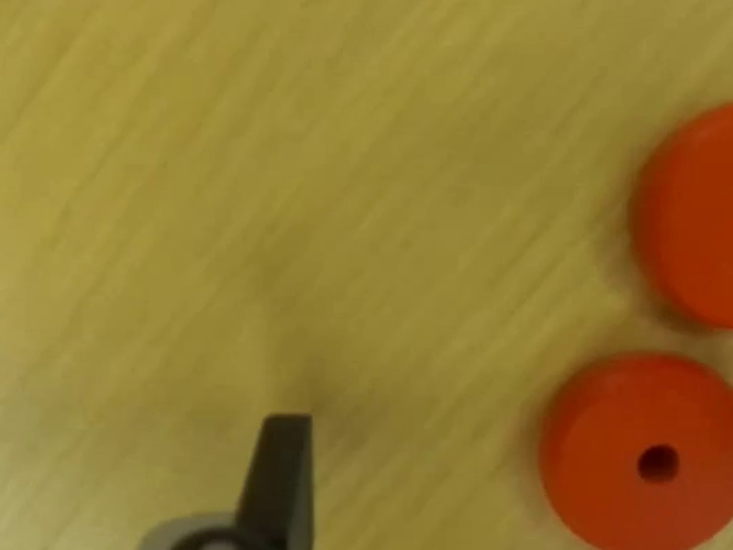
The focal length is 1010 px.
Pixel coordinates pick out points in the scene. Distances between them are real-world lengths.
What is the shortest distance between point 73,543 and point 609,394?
0.315 ft

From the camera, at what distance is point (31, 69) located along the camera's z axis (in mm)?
153

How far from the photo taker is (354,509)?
0.179m

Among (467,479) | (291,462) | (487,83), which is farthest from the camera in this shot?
(467,479)

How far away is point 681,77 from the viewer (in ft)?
0.527

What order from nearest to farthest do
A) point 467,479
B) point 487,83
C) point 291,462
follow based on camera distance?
point 291,462 < point 487,83 < point 467,479

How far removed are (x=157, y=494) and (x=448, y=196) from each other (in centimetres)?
7.2

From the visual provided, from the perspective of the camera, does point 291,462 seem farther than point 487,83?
No

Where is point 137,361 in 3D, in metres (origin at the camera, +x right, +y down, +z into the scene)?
(-0.038, 0.014, 0.167)

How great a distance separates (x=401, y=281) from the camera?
167mm

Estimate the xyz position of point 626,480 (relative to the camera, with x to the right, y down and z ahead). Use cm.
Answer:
(4.4, 3.5, 16.8)

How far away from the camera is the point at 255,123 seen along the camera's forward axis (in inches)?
6.20

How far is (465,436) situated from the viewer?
17.6 centimetres

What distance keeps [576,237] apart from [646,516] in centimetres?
4.9

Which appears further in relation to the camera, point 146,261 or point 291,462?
point 146,261

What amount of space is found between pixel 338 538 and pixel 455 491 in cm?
2.3

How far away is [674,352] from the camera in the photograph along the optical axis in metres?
0.174

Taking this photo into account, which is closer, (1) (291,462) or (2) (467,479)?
(1) (291,462)

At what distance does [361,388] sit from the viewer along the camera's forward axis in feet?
0.565

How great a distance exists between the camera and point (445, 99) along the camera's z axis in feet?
0.521

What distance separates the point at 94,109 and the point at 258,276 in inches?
1.41

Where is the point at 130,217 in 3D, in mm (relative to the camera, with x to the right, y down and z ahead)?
(-37, -9, 160)

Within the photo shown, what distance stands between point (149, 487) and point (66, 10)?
0.079m
